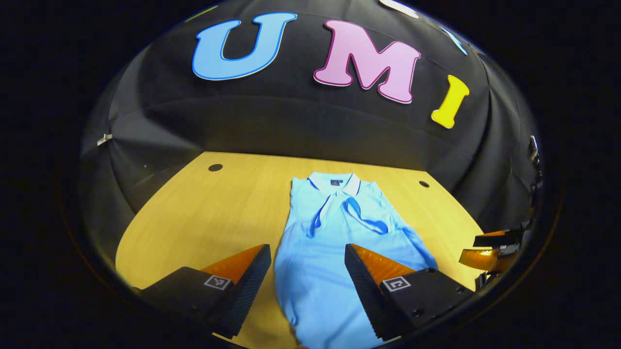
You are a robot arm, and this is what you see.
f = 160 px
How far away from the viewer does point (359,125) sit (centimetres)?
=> 47.7 cm.
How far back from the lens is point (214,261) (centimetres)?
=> 19.7 cm.
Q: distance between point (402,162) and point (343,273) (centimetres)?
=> 58.7 cm.
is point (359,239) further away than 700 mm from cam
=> No.
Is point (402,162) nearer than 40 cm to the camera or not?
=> No.
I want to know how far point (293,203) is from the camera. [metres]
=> 0.365 m.
